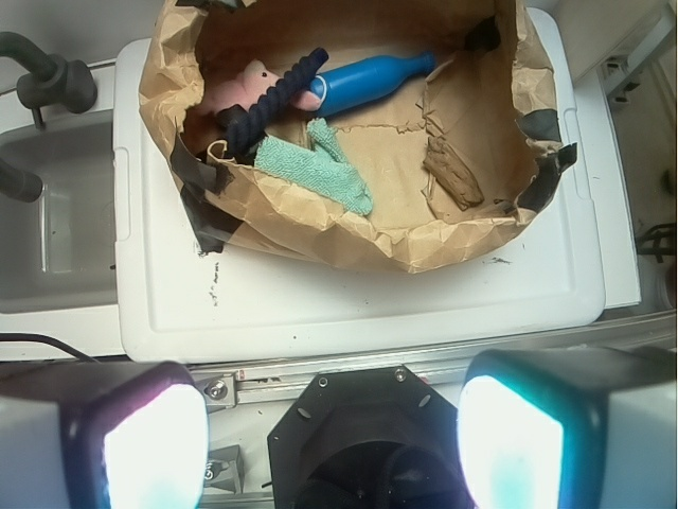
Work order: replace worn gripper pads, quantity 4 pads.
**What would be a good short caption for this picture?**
Assorted odds and ends in an open bag

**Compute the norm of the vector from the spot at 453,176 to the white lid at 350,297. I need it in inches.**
Close to 5.2 inches.

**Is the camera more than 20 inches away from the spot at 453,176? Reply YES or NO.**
NO.

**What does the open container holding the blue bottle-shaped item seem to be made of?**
Crumpled brown paper

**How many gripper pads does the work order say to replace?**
The work order says to replace 4 pads.

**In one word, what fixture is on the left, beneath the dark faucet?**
Sink

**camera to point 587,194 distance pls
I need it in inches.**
I'd estimate 11.8 inches.

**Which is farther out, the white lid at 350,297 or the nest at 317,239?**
The white lid lies farther out.

